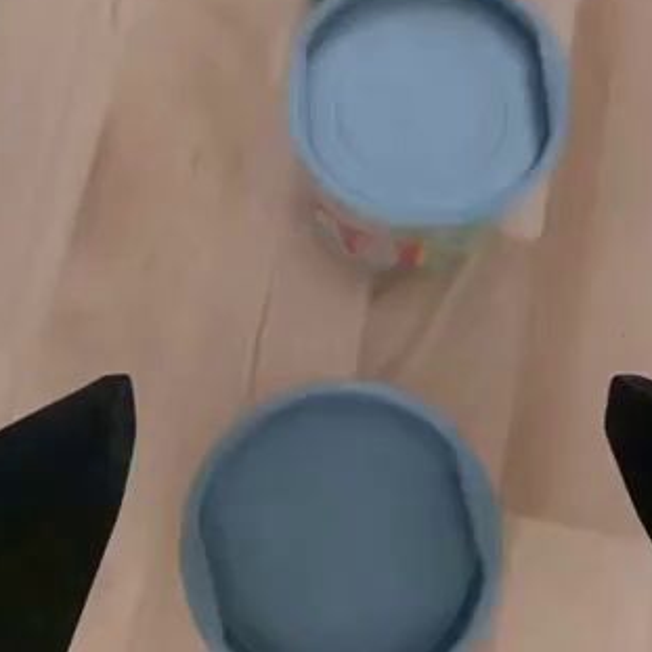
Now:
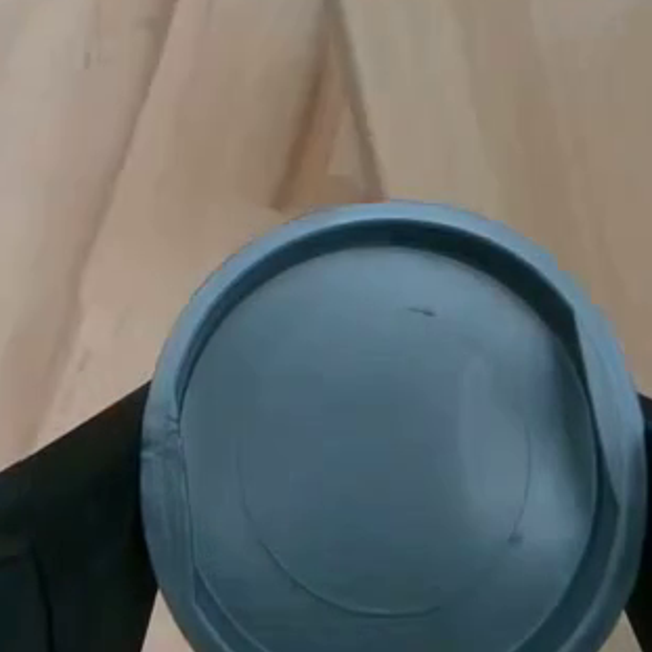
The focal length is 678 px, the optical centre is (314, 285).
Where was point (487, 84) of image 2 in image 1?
out of view
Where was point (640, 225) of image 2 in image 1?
out of view
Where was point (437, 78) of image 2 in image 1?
out of view
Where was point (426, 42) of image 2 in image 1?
out of view
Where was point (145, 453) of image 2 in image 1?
on the gripper
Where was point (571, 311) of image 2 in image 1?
moved
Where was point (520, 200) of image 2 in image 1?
out of view
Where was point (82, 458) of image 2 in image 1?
on the gripper
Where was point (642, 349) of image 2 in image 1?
out of view
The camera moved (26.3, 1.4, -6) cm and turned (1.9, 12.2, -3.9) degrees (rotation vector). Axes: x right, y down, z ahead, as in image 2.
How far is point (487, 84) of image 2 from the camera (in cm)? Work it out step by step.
Same point in image 1: out of view, so can't triangulate
Depth by eye ≈ 19.4 cm
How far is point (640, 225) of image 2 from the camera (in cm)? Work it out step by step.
Same point in image 1: out of view, so can't triangulate
Depth by eye ≈ 19.4 cm
